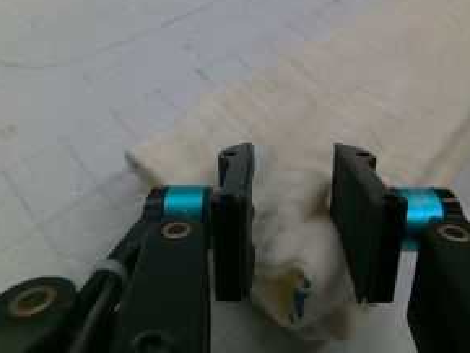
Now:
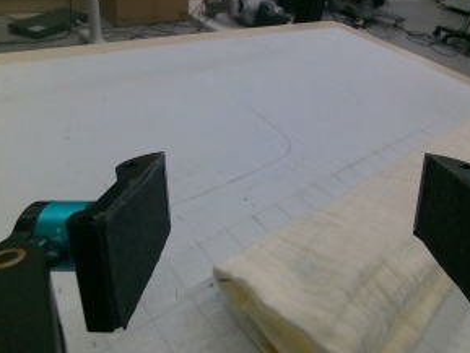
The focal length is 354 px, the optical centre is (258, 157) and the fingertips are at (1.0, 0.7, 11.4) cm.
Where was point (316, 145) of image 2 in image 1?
out of view
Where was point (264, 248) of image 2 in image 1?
[200, 118]
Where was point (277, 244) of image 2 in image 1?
[218, 114]
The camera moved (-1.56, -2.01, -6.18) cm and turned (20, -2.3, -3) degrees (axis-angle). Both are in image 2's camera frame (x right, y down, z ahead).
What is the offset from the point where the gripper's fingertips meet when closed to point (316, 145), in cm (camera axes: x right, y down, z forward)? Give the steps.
Match in image 1: out of view, so can't triangulate
Depth ~ 29.0 cm
Right of the camera = (x - centre x) * depth / focal length = (316 - 258) * 29.0 / 354 = 4.8 cm
Down from the camera = (y - centre y) * depth / focal length = (145 - 157) * 29.0 / 354 = -1.0 cm
Offset = (right, down, depth) - fingertips = (4.8, -1.0, 29.0) - (1.0, 0.7, 11.4) = (3.8, -1.7, 17.6) cm
Would the fingertips close on that exact spot? no
